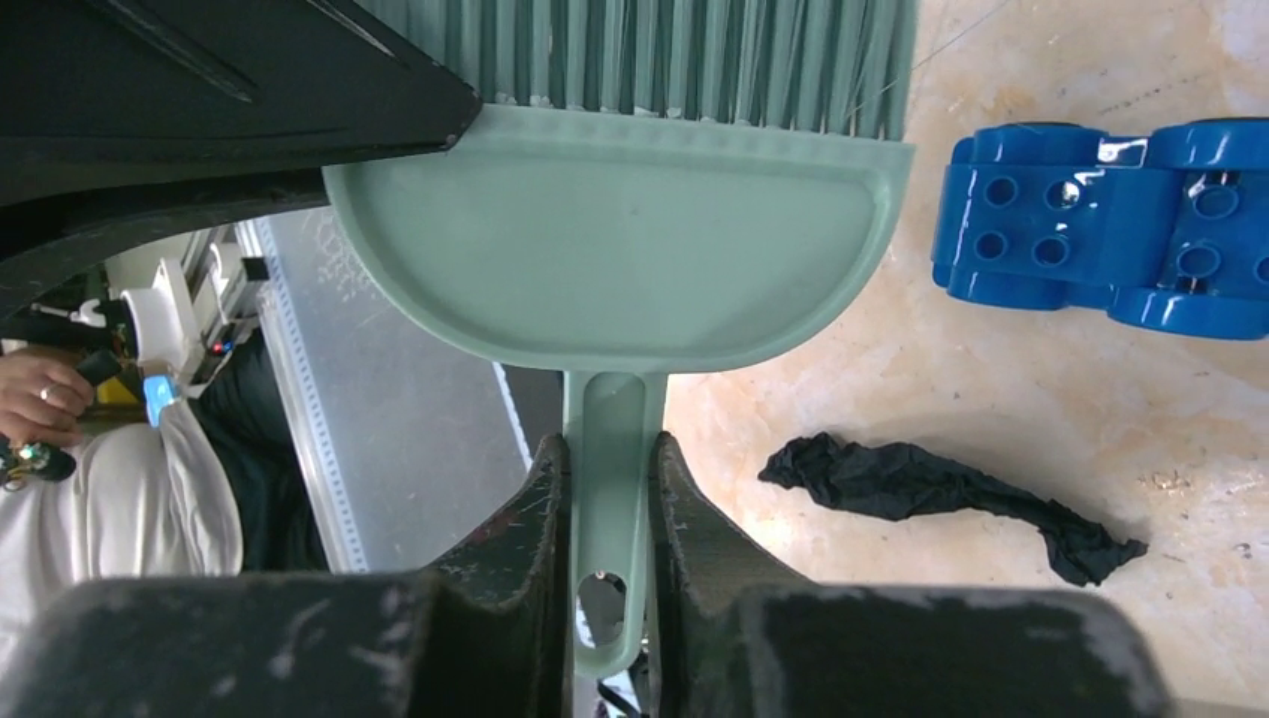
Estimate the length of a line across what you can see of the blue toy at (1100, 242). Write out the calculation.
Actual size ≈ 5.3 cm
Endpoints: (1100, 130), (1100, 308)
Apparent size = 308 − 130 = 178 px
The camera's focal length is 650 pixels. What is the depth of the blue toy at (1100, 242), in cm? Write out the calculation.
Distance from the camera = focal length × actual size ÷ apparent size = 650 × 5.3 ÷ 178 = 19.4 cm
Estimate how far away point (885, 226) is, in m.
0.123
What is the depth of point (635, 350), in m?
0.133
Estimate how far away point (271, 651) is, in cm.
3.1
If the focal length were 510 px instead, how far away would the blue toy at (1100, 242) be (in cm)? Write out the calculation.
Distance from the camera = focal length × actual size ÷ apparent size = 510 × 5.3 ÷ 178 = 15.2 cm
